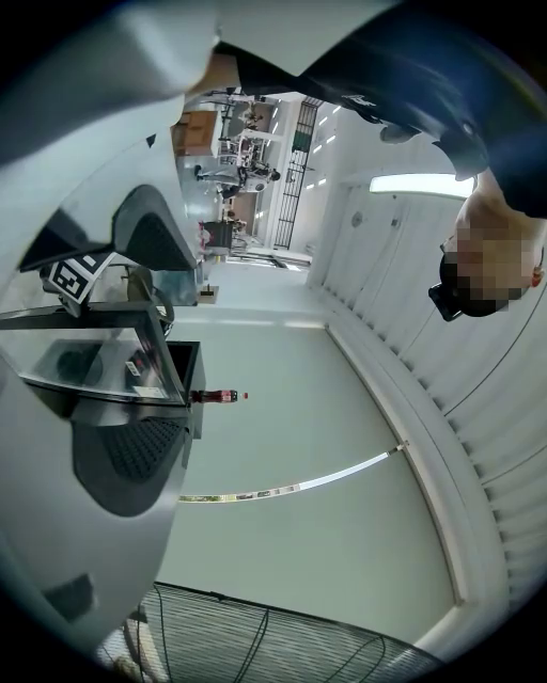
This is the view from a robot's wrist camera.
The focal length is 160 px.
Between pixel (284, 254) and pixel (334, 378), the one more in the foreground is pixel (334, 378).
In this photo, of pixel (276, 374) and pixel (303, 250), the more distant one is pixel (303, 250).
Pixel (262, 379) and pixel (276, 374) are 15 centimetres apart.
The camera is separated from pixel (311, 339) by 195 centimetres.
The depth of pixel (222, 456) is 85 centimetres.
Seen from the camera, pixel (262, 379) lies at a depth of 137 centimetres.
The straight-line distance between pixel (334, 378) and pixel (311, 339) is 60 centimetres.
